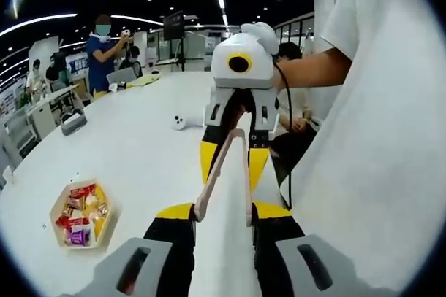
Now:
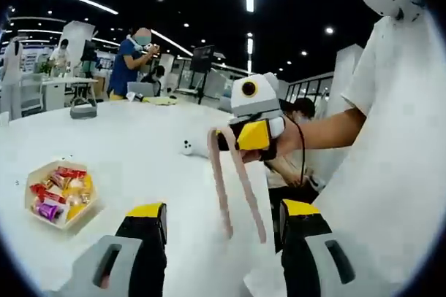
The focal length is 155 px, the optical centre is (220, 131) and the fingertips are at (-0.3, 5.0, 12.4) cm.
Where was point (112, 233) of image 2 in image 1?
[139, 236]
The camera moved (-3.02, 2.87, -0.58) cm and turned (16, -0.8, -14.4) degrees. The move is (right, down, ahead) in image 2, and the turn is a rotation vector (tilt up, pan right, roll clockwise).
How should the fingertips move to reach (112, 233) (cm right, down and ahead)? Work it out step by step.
Same point in image 1: (139, 236)
Lens distortion: too large to triangulate
Depth ≈ 17.7 cm
Right of the camera ≈ -19.0 cm
Down from the camera ≈ 18.1 cm
From the fingertips = (right, down, depth) − fingertips = (-19.0, 18.1, 17.7) − (-0.3, 5.0, 12.4) = (-18.7, 13.1, 5.3) cm
Would closing now pinch that exact spot? no
